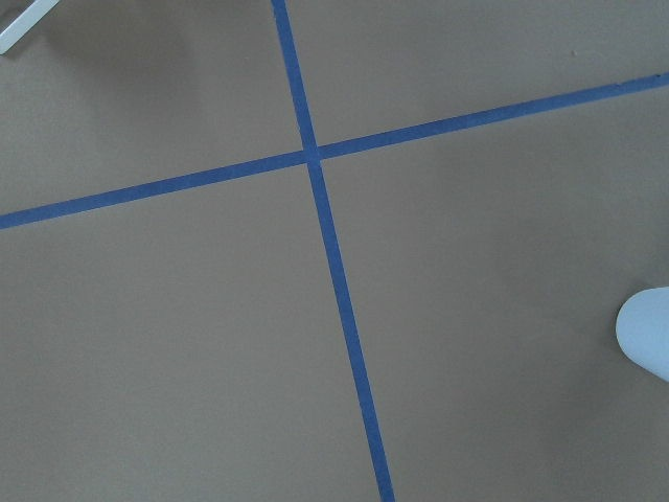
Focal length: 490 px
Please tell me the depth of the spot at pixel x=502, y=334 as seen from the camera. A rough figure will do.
Approximately 36 cm

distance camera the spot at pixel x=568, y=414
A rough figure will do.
Approximately 36 cm

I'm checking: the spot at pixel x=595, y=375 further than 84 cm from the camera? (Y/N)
N

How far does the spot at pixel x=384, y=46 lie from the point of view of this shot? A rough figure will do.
Approximately 36 cm

